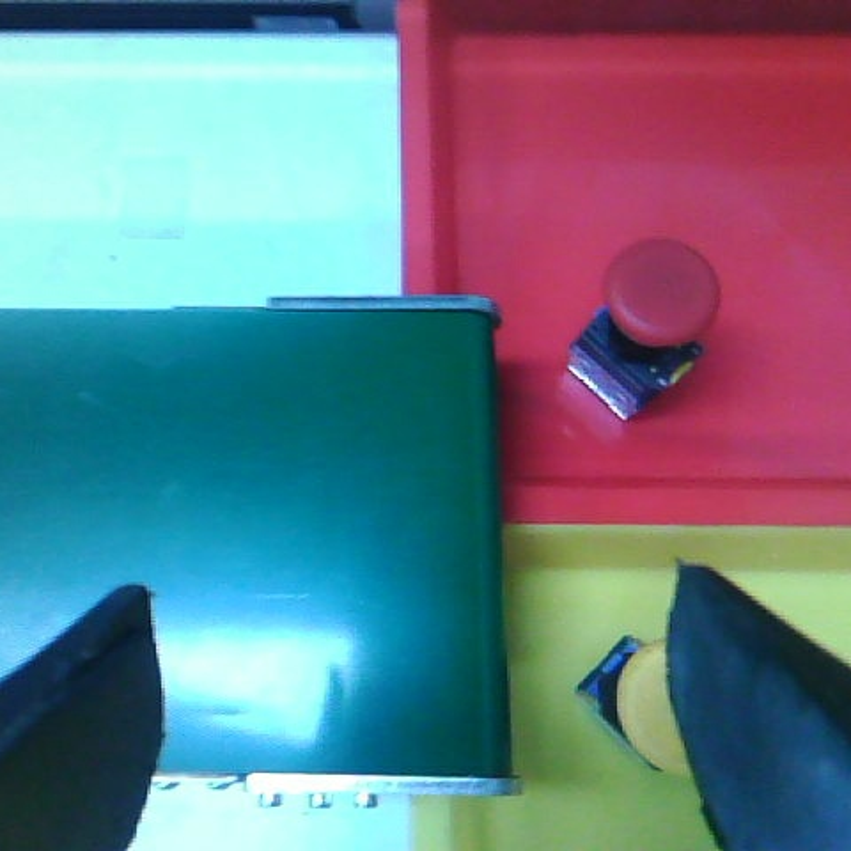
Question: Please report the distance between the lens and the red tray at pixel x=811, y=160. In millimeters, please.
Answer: 393 mm.

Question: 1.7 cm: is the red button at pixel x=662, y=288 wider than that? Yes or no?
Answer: Yes.

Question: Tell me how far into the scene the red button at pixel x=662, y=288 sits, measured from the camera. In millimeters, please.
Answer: 290 mm.

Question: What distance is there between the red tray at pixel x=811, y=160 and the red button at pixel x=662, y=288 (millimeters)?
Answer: 157 mm.

